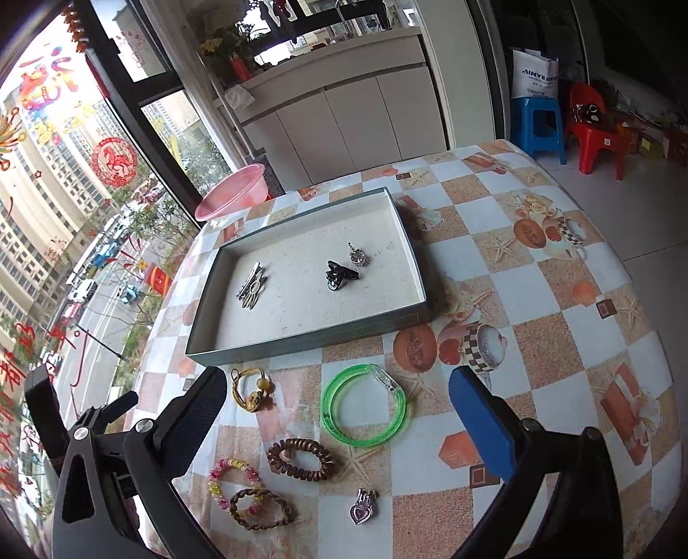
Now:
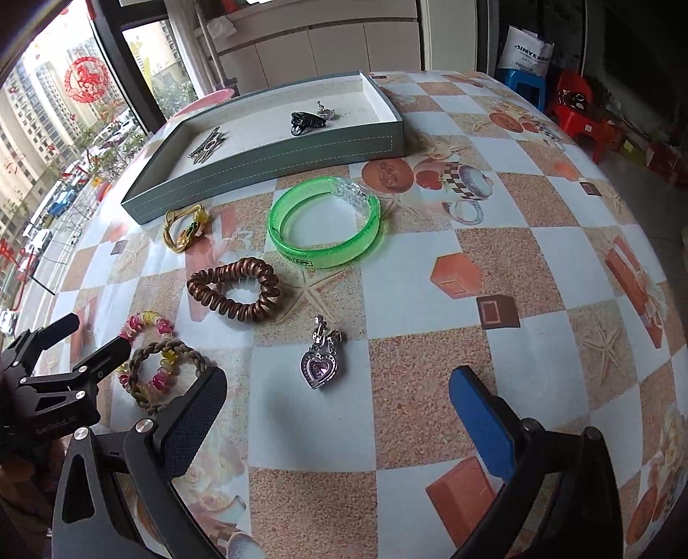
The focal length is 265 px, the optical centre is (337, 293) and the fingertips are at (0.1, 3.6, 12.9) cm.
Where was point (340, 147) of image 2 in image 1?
[373, 327]
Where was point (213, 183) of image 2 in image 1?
[268, 350]
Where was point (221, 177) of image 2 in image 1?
[275, 348]
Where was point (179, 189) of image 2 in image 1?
[239, 354]
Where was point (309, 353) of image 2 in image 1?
[355, 505]
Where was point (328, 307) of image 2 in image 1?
[367, 474]
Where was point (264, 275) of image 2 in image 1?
[324, 458]
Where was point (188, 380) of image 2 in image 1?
[275, 514]
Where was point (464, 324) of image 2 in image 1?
[457, 486]
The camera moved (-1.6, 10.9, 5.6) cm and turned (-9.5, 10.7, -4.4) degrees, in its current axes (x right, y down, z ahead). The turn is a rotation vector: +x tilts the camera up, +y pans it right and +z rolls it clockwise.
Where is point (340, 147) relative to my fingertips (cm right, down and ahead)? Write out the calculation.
Match in image 1: (373, 327)
Lens distortion: too large to triangulate
Depth ≈ 19.1 cm
Right of the camera ≈ 0.3 cm
Down from the camera ≈ -11.8 cm
Offset = (right, down, depth) − fingertips = (0.3, -11.8, 19.1) − (0.1, 3.6, 12.9) = (0.2, -15.4, 6.2) cm
Is that point where the fingertips would close? no
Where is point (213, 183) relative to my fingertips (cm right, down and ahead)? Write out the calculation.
Match in image 1: (268, 350)
Lens distortion: too large to triangulate
Depth ≈ 20.5 cm
Right of the camera ≈ -11.1 cm
Down from the camera ≈ -9.9 cm
Offset = (right, down, depth) − fingertips = (-11.1, -9.9, 20.5) − (0.1, 3.6, 12.9) = (-11.2, -13.5, 7.6) cm
Is that point where the fingertips would close? no
